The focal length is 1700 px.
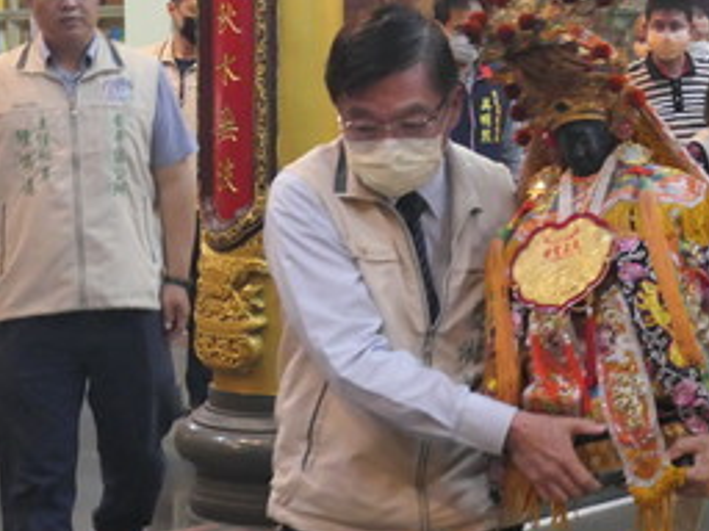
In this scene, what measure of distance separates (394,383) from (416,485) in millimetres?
185

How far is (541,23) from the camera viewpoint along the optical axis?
2207 mm

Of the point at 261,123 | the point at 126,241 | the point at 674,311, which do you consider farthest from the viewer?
the point at 261,123

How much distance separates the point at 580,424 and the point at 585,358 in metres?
0.09

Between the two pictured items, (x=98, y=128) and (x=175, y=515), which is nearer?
(x=98, y=128)

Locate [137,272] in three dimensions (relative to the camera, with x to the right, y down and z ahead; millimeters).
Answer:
(-505, 15, 4036)

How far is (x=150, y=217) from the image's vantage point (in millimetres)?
4162

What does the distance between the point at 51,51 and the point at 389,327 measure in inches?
78.5

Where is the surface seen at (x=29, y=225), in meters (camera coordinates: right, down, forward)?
(-0.74, -0.09, 3.95)

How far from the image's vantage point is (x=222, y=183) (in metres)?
5.26

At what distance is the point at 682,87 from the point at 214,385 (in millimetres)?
1822

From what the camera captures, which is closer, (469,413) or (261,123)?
(469,413)

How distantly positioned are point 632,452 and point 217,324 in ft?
10.7

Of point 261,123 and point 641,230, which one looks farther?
point 261,123

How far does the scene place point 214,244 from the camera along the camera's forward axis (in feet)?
17.4

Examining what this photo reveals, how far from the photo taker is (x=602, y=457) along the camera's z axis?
2.07m

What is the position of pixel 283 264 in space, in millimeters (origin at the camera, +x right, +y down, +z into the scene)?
(-93, -2, 2264)

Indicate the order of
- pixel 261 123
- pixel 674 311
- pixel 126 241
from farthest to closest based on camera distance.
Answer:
1. pixel 261 123
2. pixel 126 241
3. pixel 674 311

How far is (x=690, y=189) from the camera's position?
7.09ft

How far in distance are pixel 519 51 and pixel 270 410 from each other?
10.2 feet

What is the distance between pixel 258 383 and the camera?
5208mm

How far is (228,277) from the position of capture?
5224 mm

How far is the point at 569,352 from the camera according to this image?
2091 millimetres
